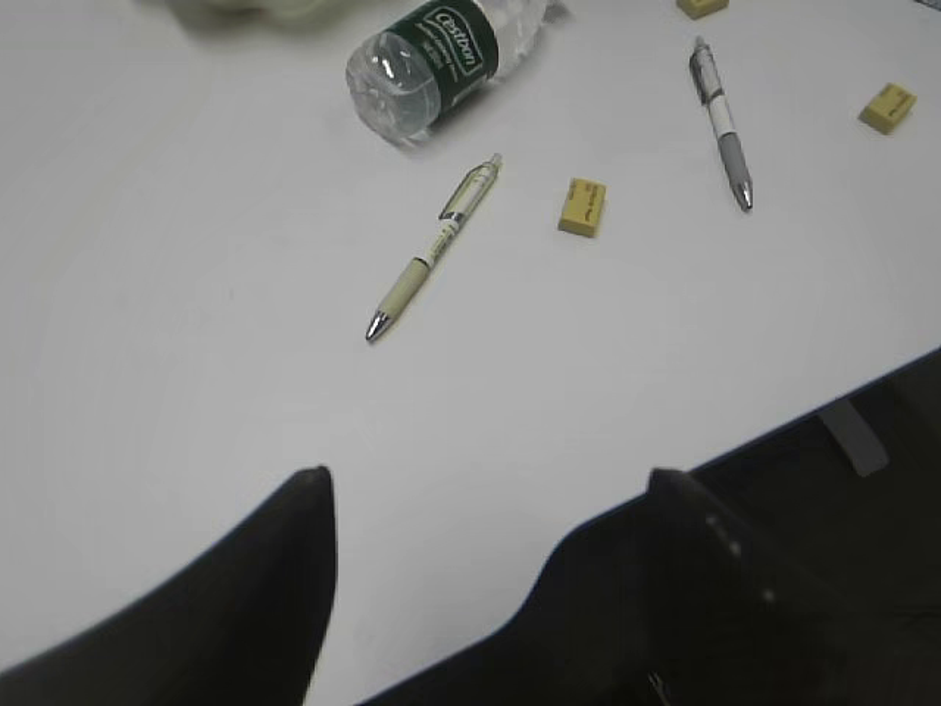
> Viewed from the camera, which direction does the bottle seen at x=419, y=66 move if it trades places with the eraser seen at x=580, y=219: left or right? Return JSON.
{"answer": "right"}
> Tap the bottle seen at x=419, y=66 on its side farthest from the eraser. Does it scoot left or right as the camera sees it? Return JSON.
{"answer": "right"}
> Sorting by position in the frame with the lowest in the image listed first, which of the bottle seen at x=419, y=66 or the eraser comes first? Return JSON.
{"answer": "the eraser"}
